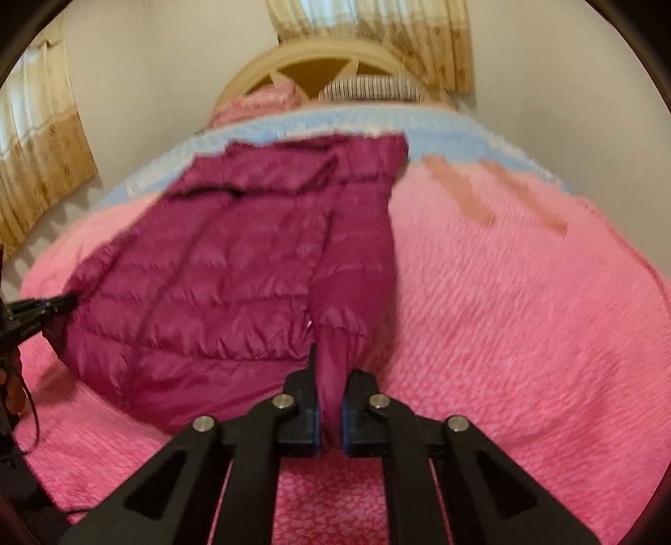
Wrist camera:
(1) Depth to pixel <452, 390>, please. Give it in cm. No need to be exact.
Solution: About 13 cm.
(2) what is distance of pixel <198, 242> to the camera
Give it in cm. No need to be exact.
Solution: About 25 cm.
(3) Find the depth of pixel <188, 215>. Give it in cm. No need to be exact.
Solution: About 30 cm.
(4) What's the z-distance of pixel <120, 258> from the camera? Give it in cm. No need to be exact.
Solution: About 26 cm.
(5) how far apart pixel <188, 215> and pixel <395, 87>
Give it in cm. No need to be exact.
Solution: About 150 cm.
